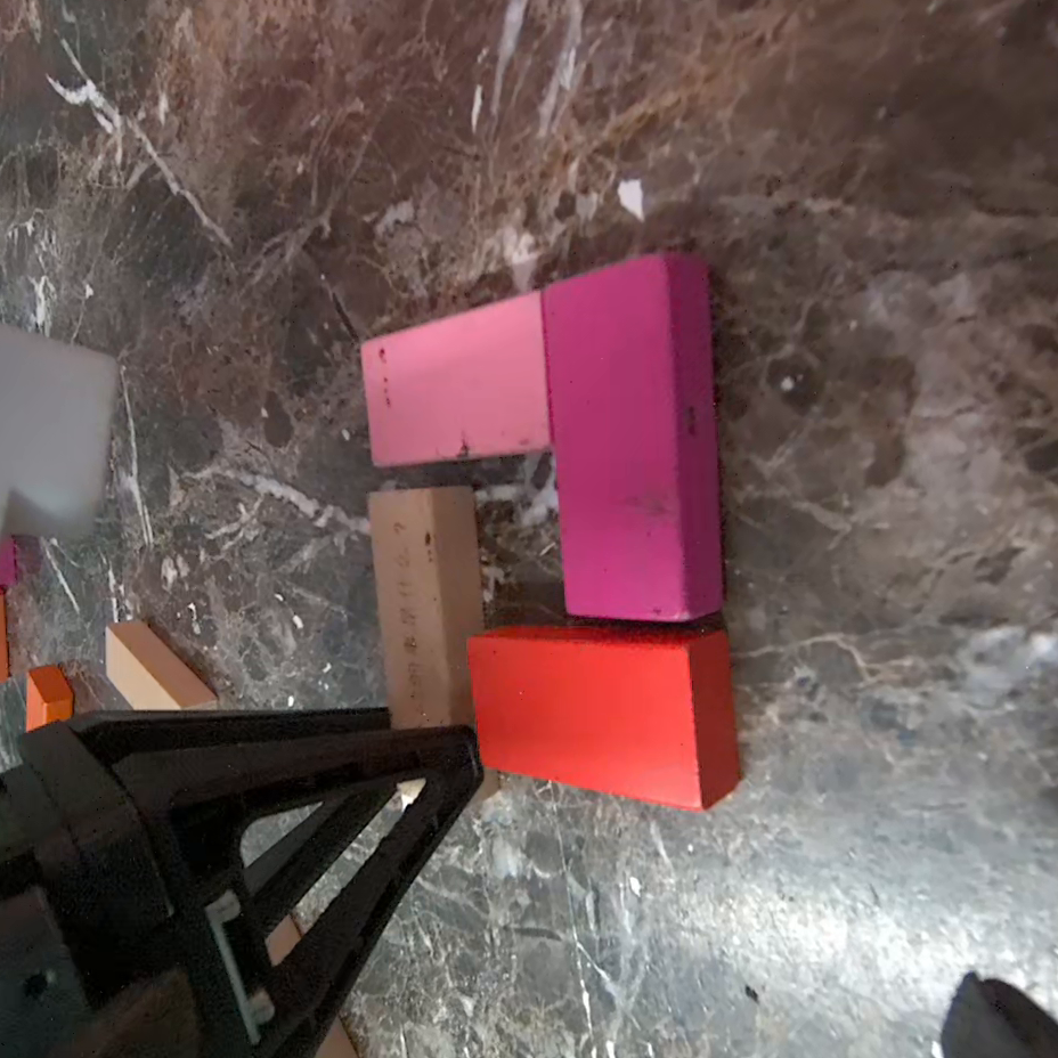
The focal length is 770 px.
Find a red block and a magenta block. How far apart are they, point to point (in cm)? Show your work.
Red block: pixel (605, 709), depth ≈ 15.2 cm
Magenta block: pixel (627, 315), depth ≈ 13.6 cm
Gap in the image plane ≈ 6.8 cm
Depth gap = 15.2 - 13.6 = 1.6 cm
Total distance = √(gap in the image plane² + depth gap²) = √(6.8² + 1.6²) = 7.0 cm
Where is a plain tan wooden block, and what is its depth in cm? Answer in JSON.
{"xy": [149, 676], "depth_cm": 31.2}
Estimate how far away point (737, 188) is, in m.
0.14
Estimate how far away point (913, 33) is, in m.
0.11
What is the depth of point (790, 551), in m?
0.14
